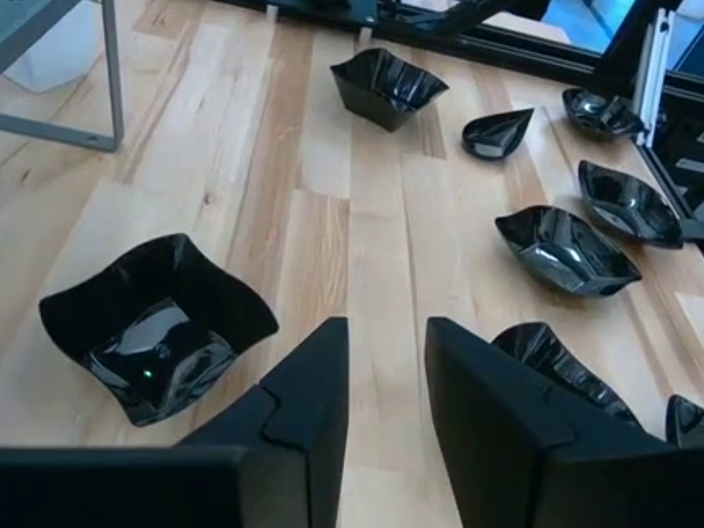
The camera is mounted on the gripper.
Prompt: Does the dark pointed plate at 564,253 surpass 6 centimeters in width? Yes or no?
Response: yes

